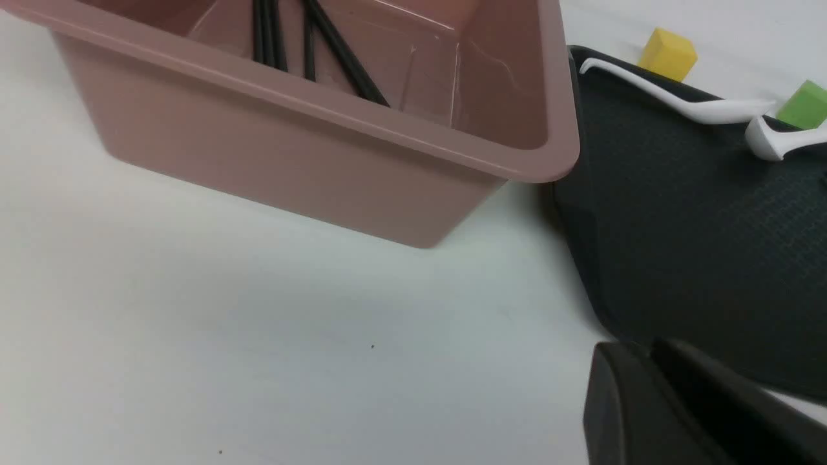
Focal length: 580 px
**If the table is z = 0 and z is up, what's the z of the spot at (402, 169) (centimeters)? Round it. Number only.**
6

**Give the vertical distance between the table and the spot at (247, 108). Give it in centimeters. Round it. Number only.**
7

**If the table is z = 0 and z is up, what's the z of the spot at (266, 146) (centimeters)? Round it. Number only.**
5

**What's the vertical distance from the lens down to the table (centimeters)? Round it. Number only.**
20

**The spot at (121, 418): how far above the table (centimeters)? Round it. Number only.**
0

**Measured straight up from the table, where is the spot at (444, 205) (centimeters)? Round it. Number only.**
4

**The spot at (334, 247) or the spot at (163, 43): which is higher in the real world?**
spot at (163, 43)

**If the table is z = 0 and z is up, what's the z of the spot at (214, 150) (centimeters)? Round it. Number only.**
3

